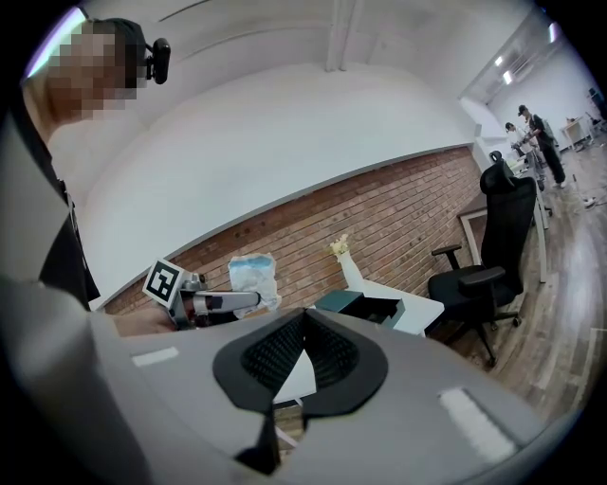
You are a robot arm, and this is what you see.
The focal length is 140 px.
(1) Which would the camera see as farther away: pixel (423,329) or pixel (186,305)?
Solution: pixel (423,329)
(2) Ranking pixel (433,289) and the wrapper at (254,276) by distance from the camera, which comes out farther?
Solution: pixel (433,289)
